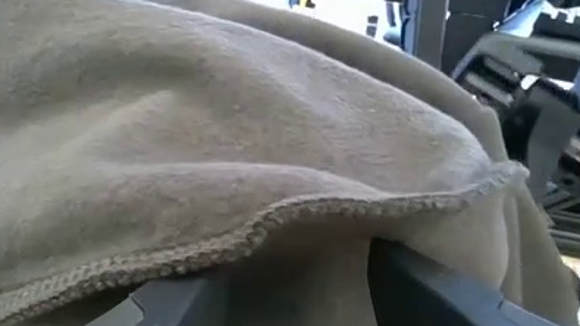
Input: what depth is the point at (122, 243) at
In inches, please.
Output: Maybe 3.4 in.
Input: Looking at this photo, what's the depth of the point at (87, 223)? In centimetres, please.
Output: I'd estimate 8.9 cm.
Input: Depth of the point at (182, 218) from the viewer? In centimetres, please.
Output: Looks like 8.5 cm.
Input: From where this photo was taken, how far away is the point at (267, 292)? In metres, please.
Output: Somewhere near 0.103 m.
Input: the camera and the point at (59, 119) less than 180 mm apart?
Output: Yep.
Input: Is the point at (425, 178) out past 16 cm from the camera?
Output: Nope.
